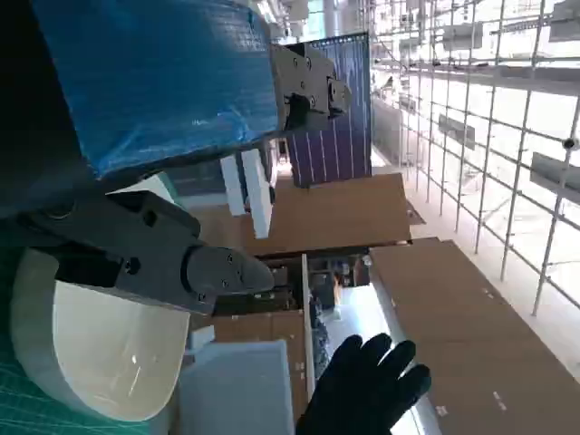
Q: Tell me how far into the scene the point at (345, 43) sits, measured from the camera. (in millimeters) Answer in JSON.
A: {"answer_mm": 1307}
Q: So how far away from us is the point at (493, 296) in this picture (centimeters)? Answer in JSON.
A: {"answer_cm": 296.1}
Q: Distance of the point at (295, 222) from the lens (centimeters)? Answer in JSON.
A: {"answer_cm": 375.1}
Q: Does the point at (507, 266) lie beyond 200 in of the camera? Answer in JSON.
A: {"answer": false}
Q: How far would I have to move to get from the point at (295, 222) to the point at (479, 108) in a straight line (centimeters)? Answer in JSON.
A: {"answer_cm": 267.7}
